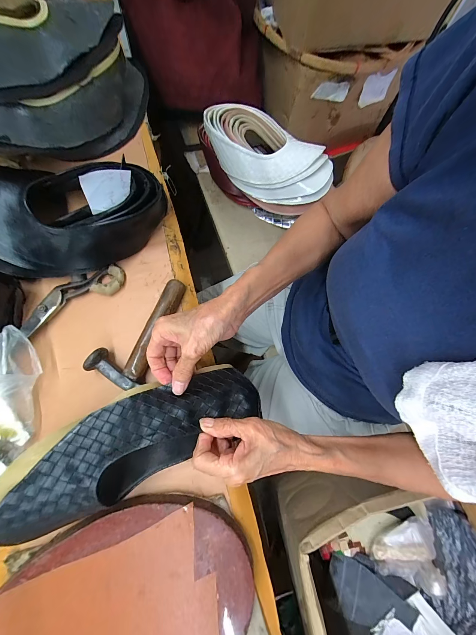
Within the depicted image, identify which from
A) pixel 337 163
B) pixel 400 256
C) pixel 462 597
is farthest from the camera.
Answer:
pixel 337 163

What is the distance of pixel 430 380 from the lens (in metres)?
0.17

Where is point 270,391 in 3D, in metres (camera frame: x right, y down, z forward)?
(0.062, 0.144, 0.480)

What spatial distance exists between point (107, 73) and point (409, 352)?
522mm

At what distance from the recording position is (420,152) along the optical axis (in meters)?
0.17

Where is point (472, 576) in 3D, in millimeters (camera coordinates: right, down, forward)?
(387, 427, 408)

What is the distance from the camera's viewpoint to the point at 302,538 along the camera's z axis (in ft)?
0.99

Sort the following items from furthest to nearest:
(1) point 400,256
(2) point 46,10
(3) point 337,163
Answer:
(3) point 337,163
(2) point 46,10
(1) point 400,256

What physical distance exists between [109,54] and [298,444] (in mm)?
558

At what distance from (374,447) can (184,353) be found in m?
0.23

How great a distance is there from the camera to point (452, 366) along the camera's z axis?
0.560 feet

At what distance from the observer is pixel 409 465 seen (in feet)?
0.83

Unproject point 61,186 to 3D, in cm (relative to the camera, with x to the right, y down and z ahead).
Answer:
(-23.5, -17.4, 33.1)

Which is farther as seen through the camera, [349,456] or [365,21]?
[365,21]

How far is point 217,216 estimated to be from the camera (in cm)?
64.5

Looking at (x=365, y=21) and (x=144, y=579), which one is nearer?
(x=144, y=579)

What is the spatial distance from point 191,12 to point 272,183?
40.8 cm

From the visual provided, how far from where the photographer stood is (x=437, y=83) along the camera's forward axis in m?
0.16

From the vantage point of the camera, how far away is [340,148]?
820 millimetres

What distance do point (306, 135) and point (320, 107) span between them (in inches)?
3.25

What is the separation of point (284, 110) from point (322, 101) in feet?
0.42

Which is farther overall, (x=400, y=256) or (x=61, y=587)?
(x=61, y=587)

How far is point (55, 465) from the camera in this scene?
23.1 centimetres
